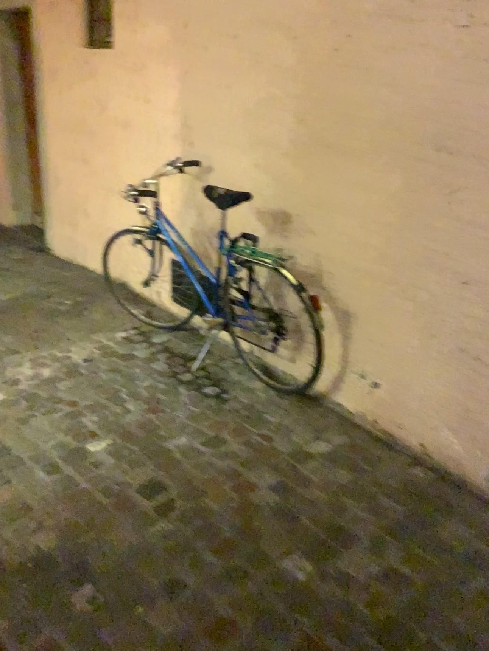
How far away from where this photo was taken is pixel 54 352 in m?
3.33

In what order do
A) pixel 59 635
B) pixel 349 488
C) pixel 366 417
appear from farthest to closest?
1. pixel 366 417
2. pixel 349 488
3. pixel 59 635

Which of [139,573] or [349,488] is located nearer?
[139,573]

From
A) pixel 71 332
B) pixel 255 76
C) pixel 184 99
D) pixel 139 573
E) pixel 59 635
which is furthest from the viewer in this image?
pixel 71 332

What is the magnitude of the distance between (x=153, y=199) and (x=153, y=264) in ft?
2.87

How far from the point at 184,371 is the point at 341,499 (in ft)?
4.04

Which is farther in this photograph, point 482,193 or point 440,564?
point 482,193

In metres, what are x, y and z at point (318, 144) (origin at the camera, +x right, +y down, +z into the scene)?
(0.31, -0.77, 2.56)

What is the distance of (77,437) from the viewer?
2.46m

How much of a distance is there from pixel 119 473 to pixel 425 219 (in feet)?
4.72

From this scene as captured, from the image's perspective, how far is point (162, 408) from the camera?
107 inches

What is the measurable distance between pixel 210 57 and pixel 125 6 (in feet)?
3.59

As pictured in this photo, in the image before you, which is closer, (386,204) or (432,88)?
(432,88)

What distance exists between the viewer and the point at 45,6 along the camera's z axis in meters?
4.45

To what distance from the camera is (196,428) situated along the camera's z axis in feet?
8.35

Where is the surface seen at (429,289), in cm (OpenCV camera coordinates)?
(67, -13, 220)

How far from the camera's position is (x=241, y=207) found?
3.00 m

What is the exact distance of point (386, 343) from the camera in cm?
243

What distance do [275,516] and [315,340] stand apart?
3.33ft

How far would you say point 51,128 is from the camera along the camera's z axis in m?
4.70

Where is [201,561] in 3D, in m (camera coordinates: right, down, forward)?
(-0.12, 0.69, 1.78)

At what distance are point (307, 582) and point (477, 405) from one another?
86cm

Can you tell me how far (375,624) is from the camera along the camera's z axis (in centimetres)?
158
